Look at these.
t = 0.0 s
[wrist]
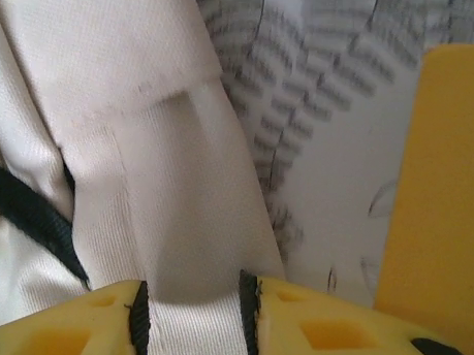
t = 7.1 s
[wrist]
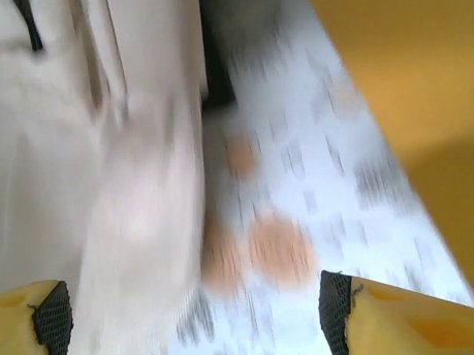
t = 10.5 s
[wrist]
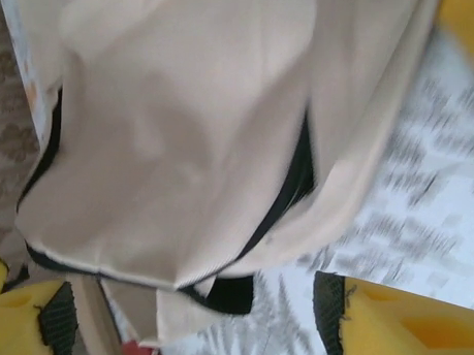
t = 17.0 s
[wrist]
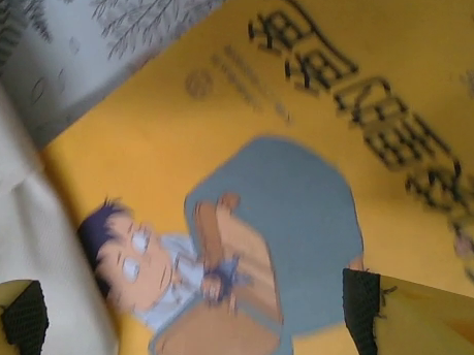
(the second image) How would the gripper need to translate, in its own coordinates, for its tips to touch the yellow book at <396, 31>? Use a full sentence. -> The three-part move needed to put the fingertips on the yellow book at <396, 31> is 0.045 meters to the right, 0.056 meters up and 0.022 meters forward.
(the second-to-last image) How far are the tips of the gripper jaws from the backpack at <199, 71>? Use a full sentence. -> The straight-line distance between the gripper tips and the backpack at <199, 71> is 0.148 meters.
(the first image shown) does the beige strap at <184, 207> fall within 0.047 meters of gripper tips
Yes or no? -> Yes
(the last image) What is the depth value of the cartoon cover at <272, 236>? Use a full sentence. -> From the lens, the cartoon cover at <272, 236> is about 0.128 meters away.
